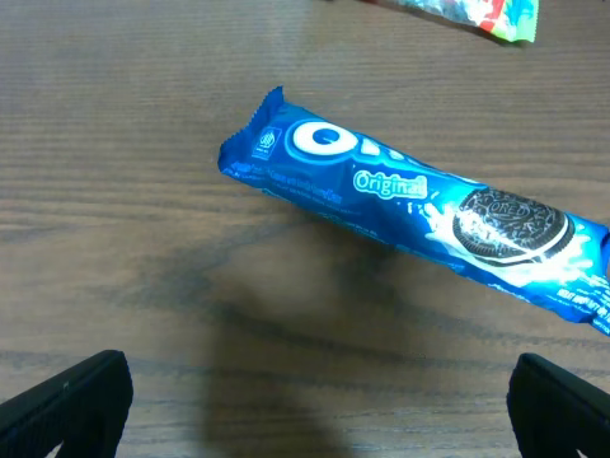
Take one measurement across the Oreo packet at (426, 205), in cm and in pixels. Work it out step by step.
True size ~ 17.0 cm
Edges: (244, 128), (609, 283)
Size in pixels = sqrt((609 - 244)**2 + (283 - 128)**2) = 397 px
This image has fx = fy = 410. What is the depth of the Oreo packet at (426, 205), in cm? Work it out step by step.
Depth = focal length * true size / size in pixels = 410 * 17.0 / 397 = 17.6 cm
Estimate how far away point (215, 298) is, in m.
0.202
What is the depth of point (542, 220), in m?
0.169
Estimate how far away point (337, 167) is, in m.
0.183
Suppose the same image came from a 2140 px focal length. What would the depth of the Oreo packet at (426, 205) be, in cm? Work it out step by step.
Depth = focal length * true size / size in pixels = 2140 * 17.0 / 397 = 91.6 cm
